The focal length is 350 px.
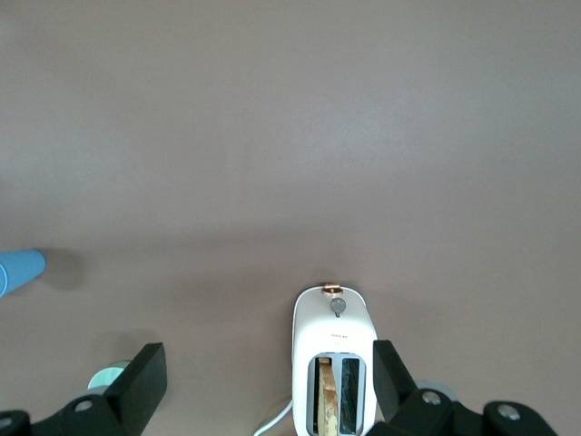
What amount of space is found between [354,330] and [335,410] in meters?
0.112

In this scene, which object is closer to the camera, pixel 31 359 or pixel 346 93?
pixel 346 93

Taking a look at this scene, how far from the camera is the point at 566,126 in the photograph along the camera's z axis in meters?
0.616

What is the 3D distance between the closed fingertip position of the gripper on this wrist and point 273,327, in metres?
0.555

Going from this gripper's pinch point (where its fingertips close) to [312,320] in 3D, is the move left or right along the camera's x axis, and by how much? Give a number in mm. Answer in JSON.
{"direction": "right", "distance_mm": 42}

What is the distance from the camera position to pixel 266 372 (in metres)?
0.711

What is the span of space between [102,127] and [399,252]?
607mm

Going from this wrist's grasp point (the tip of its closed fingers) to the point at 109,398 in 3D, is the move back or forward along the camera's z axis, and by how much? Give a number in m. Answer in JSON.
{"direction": "back", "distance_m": 0.050}

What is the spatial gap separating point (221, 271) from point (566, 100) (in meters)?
0.697

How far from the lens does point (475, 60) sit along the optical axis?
608 millimetres

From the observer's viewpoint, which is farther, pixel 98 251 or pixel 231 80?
pixel 98 251

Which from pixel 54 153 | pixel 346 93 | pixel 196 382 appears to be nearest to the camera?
pixel 346 93

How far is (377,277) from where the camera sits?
0.671 metres

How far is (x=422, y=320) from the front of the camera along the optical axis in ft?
2.227

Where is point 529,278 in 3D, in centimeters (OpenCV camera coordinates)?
(44.7, 11.1, 65.7)

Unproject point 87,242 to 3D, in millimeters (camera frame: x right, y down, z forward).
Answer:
(-406, 47, 689)

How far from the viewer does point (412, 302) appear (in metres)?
0.675

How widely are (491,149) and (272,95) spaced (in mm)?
406

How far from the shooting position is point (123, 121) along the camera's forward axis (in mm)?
652

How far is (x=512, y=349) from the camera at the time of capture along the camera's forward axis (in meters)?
0.678

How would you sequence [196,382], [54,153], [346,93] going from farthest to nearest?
[196,382]
[54,153]
[346,93]

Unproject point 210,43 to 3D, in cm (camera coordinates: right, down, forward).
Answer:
(-14.8, -31.6, 62.6)

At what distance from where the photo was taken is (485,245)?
0.653m

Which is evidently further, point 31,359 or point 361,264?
point 31,359

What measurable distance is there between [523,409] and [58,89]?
31.59 inches

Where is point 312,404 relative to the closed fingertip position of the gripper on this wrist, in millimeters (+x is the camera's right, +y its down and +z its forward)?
(42, 232, 386)

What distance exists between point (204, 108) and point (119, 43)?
19.4 cm
